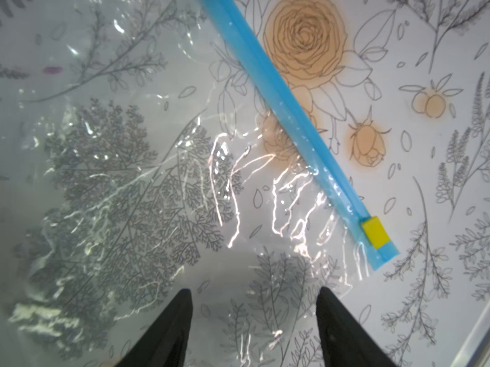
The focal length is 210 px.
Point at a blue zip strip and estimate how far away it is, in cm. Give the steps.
Position in the image: (234, 29)
Edges: (286, 132), (308, 117)
Span in pixels = √((308 − 286)² + (132 − 117)²) = 27 px
Actual span ≈ 1.2 cm
Distance = focal length × actual span / span in pixels = 210 × 1.2 / 27 = 9.3 cm
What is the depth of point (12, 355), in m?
0.10
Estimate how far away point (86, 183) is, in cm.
9.7
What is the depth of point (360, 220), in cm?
10.6
